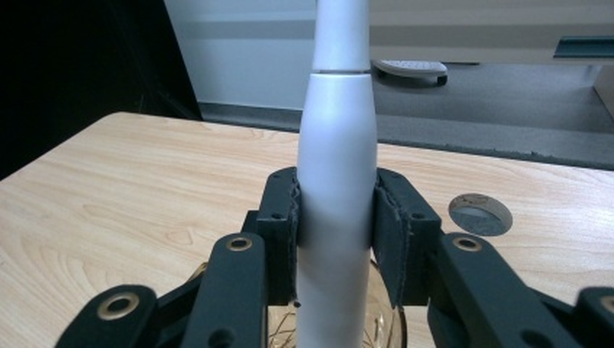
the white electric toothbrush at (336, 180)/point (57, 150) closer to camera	white electric toothbrush at (336, 180)
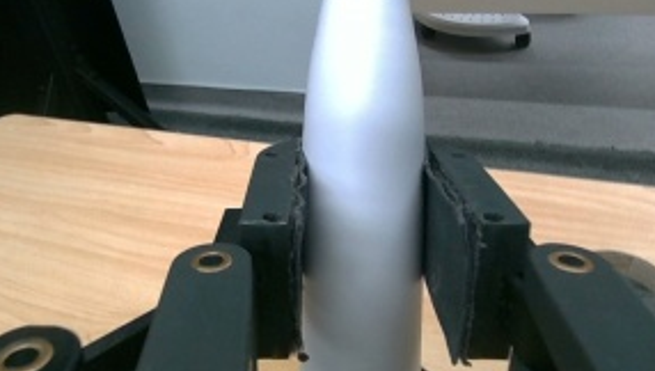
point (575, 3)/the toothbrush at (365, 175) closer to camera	toothbrush at (365, 175)
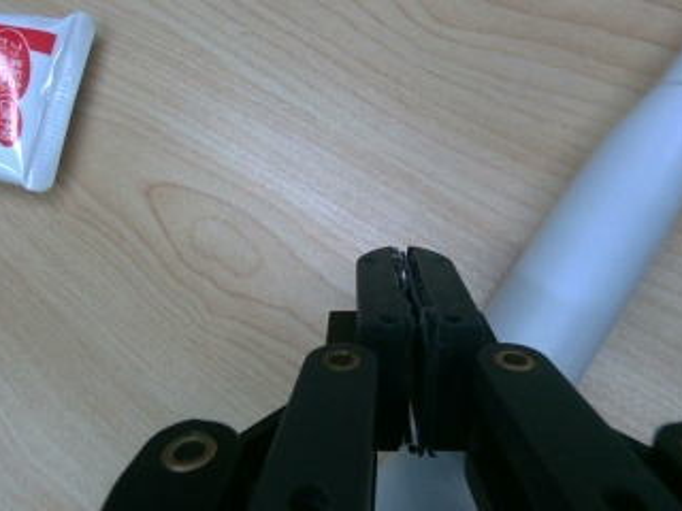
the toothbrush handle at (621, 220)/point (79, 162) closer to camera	toothbrush handle at (621, 220)
